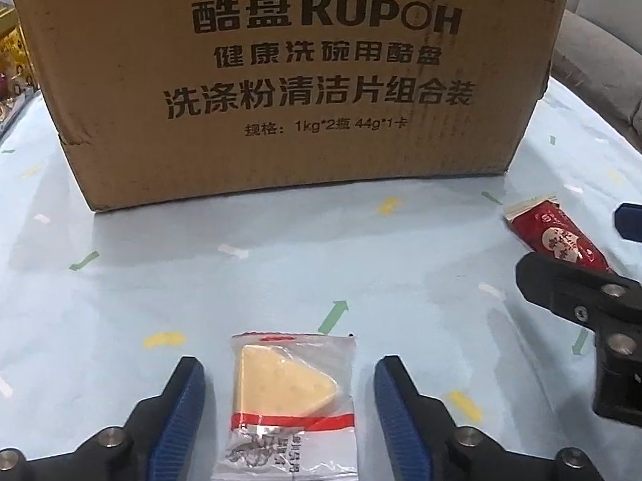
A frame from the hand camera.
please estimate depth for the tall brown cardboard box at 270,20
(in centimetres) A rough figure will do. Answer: The depth is 11 cm.
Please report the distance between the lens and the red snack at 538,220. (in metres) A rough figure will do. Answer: I'd say 0.15 m.
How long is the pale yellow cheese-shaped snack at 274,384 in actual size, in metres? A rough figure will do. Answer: My estimate is 0.03 m.
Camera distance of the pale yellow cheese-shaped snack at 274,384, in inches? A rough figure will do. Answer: It's 5 in away.
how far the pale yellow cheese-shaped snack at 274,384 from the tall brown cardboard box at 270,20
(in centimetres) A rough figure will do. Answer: Best guess: 12 cm.
